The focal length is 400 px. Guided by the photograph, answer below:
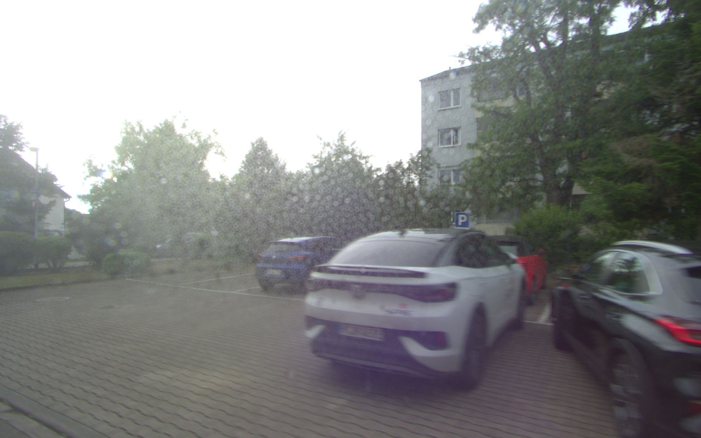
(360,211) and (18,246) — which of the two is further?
(360,211)

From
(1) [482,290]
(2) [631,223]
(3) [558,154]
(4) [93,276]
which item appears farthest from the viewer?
(3) [558,154]

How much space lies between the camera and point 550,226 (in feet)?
39.4

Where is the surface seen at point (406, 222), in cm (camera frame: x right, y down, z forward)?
(203, 12, 1430)

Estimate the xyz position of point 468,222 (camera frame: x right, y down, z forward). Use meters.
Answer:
(3.93, 0.13, 13.20)

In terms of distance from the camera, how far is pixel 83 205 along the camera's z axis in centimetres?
1497

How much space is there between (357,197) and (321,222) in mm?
2940

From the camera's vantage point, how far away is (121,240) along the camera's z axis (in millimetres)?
16040

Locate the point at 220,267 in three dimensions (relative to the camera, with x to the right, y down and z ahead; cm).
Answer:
(-545, 195, 1656)

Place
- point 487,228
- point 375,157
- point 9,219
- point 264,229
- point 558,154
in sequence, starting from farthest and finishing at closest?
point 375,157 → point 487,228 → point 9,219 → point 264,229 → point 558,154

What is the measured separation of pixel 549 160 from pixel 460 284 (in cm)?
1563

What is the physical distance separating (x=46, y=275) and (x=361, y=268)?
533 inches

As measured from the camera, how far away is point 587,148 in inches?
598

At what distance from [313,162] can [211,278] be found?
1531cm

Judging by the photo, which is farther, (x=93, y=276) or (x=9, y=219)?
(x=9, y=219)

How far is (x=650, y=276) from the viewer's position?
304 centimetres

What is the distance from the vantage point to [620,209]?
10.4 metres

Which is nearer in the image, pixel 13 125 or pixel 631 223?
pixel 631 223

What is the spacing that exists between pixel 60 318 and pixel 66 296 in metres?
3.08

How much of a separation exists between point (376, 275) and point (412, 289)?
0.41 meters

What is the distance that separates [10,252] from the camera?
516 inches

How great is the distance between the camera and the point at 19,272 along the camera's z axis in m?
14.3

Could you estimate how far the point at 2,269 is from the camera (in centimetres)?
1340
